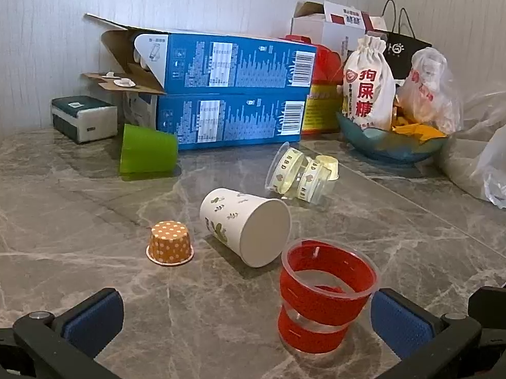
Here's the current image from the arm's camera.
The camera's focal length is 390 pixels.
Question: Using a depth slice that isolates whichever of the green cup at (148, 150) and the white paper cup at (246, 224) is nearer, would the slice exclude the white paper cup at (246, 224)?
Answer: No

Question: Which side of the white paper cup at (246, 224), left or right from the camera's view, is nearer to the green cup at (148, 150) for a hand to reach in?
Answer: Left

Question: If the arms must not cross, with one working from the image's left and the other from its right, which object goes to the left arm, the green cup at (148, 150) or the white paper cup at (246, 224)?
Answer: The green cup

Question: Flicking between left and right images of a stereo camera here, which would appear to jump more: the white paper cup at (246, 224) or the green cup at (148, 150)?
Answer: The white paper cup

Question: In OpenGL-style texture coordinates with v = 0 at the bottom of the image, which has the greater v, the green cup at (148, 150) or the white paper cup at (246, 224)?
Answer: The green cup

